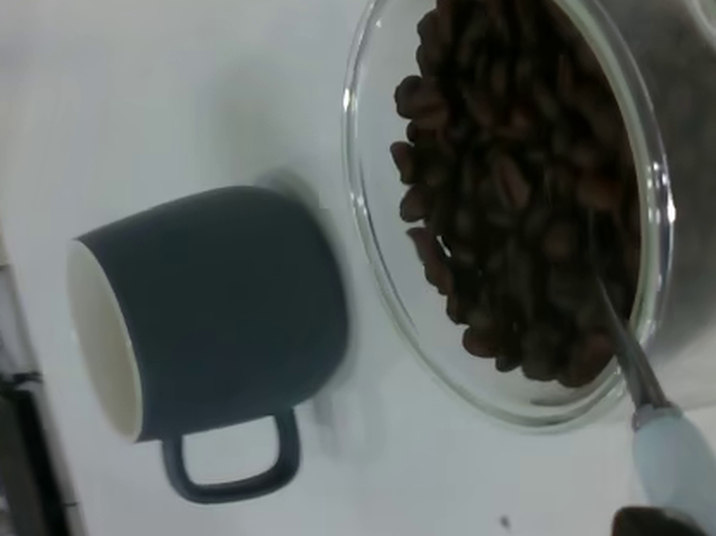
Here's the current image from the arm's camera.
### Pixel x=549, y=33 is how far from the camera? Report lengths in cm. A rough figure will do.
18 cm

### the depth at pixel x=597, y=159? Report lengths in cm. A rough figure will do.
18 cm

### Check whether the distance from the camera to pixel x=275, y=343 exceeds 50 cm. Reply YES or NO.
NO

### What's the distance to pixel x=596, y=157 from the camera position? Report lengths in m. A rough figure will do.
0.18 m

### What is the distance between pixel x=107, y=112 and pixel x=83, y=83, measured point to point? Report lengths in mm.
36 mm

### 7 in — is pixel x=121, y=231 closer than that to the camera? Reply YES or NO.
NO

